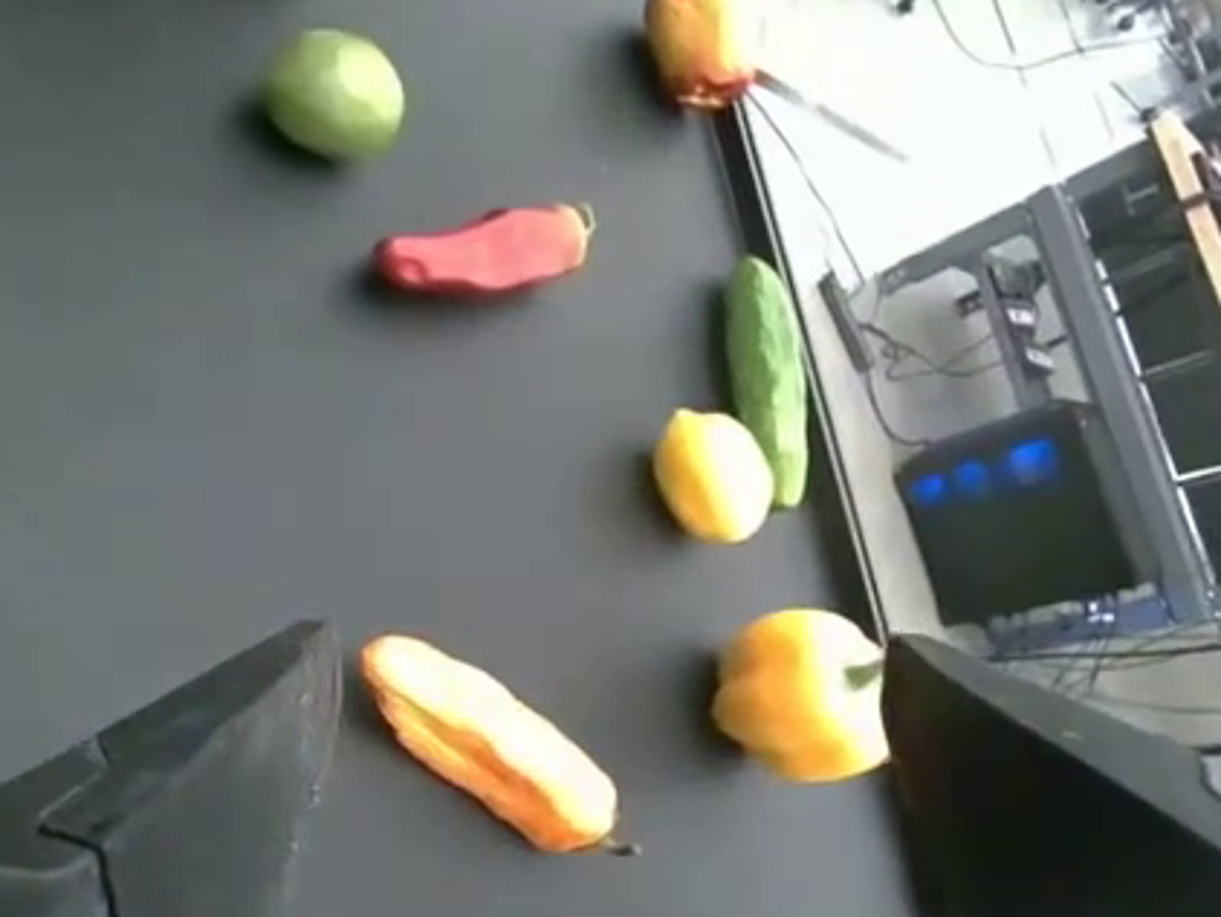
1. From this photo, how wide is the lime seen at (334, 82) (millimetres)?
Approximately 52 millimetres
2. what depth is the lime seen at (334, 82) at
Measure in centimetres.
Approximately 36.7 centimetres
